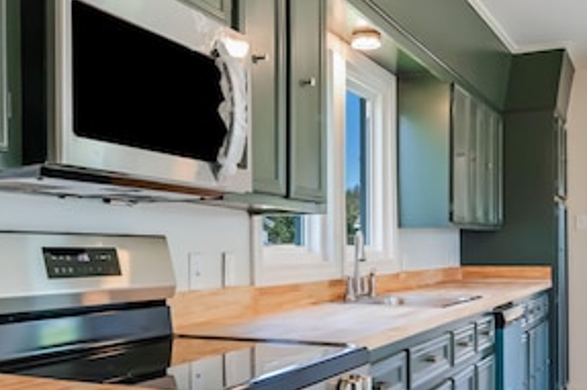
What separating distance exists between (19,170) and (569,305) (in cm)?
526

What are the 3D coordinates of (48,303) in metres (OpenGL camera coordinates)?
(-0.54, -0.24, -1.64)

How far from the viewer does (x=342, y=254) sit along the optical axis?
141 inches

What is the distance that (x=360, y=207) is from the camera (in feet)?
13.6

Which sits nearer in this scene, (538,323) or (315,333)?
(315,333)

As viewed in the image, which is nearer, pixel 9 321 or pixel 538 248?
pixel 9 321

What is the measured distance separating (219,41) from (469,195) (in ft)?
9.99

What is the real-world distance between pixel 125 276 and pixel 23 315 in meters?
0.38

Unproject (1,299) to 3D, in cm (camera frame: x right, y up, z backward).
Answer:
(-60, -21, -151)

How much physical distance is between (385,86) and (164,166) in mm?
2838

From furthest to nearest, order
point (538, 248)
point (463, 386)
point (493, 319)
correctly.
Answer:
point (538, 248), point (493, 319), point (463, 386)

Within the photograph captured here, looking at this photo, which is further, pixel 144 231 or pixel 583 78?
pixel 583 78

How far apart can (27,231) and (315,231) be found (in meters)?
1.90

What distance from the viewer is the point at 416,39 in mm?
3632

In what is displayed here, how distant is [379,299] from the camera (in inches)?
139

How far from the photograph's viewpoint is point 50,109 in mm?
1365

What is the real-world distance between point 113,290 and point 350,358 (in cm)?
60

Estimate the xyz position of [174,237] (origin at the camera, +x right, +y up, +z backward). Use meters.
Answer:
(-0.36, -0.13, -2.25)

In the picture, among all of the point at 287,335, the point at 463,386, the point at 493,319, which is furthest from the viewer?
the point at 493,319

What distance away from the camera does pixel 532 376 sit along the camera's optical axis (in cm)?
456

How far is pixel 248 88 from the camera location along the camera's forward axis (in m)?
1.98

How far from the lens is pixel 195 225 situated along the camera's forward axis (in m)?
2.36

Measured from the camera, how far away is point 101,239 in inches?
73.6
